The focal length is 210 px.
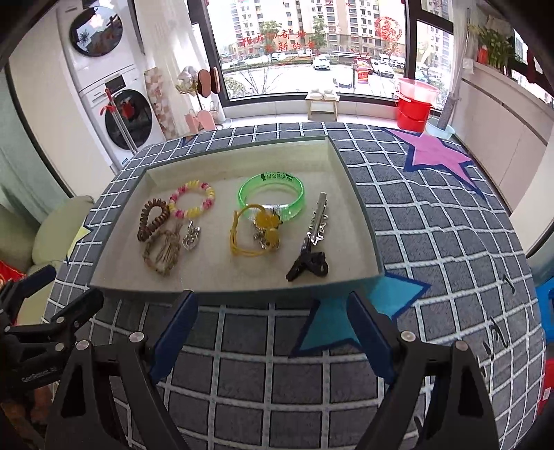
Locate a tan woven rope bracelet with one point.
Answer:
(162,254)

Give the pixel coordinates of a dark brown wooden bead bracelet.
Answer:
[152, 218]

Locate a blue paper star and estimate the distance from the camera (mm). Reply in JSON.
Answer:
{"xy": [332, 332], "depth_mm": 152}

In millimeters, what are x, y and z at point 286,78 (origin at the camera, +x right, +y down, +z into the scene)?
(142, -1428, 1539)

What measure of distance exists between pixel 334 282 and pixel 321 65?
200.4 centimetres

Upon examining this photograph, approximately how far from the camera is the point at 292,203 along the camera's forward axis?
215 millimetres

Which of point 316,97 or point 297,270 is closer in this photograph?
point 297,270

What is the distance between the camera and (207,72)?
3.982ft

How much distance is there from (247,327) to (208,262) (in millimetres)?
76

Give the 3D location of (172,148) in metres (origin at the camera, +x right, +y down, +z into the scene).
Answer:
(-0.213, -0.190, 0.397)

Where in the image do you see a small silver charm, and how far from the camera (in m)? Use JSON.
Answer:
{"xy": [191, 238], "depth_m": 0.221}

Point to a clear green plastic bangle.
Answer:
(272,195)

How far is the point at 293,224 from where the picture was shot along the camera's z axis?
22.0cm

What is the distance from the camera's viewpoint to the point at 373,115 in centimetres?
157.1

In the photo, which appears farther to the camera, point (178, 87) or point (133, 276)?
point (178, 87)

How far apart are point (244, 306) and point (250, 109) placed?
80.10 inches

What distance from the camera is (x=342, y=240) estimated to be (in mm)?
201

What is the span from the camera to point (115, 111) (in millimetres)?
802

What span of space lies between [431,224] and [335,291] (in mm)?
152

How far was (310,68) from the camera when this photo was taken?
4.661 ft

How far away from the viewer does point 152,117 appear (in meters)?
1.398

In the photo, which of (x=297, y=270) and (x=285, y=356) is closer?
(x=285, y=356)
